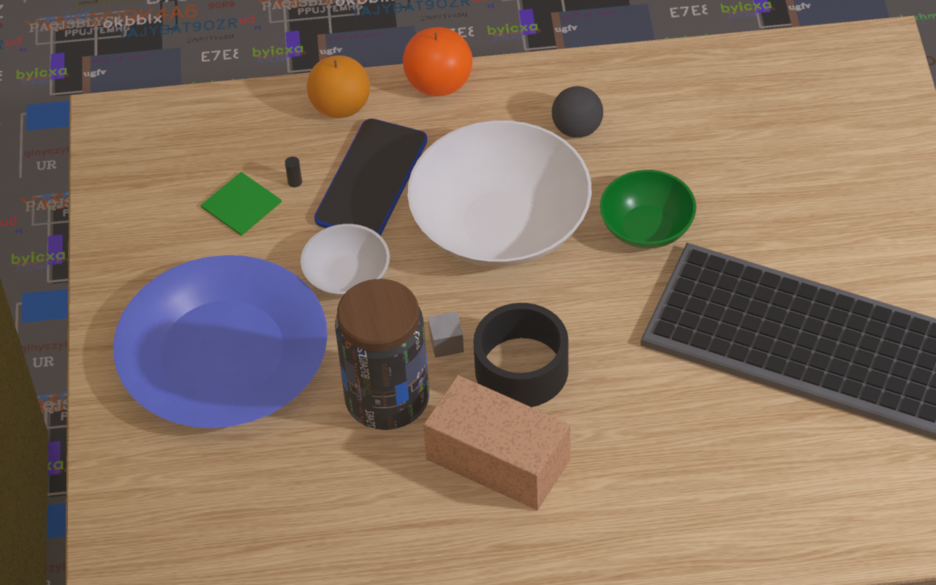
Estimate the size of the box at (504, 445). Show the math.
Real size ~ 13.3 cm
Opposite edges: (432, 412), (562, 471)
Size in pixels = sqrt((562 - 432)**2 + (471 - 412)**2) = 143 px
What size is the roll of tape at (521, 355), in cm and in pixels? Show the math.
Real size ~ 9.9 cm
Opposite edges: (521, 303), (521, 402)
Size in pixels = 402 - 303 = 99 px
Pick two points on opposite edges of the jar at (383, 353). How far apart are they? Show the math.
Real size ~ 8.0 cm
Opposite edges: (339, 359), (425, 348)
Size in pixels = sqrt((425 - 339)**2 + (359 - 348)**2) = 87 px
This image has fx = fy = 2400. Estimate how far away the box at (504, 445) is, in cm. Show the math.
Depth = focal length * real size / size in pixels = 2400 * 13.3 / 143 = 223.2 cm
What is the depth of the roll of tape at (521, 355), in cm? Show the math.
Depth = focal length * real size / size in pixels = 2400 * 9.9 / 99 = 240.0 cm
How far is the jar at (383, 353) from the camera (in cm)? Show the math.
Depth = focal length * real size / size in pixels = 2400 * 8.0 / 87 = 220.7 cm
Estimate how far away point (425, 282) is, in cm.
240.5
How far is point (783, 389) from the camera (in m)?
2.304
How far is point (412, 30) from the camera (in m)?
3.496
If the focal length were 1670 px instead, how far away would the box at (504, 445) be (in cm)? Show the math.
Depth = focal length * real size / size in pixels = 1670 * 13.3 / 143 = 155.3 cm
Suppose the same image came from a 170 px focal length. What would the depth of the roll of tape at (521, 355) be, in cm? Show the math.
Depth = focal length * real size / size in pixels = 170 * 9.9 / 99 = 17.0 cm
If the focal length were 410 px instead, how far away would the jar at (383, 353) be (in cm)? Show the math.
Depth = focal length * real size / size in pixels = 410 * 8.0 / 87 = 37.7 cm
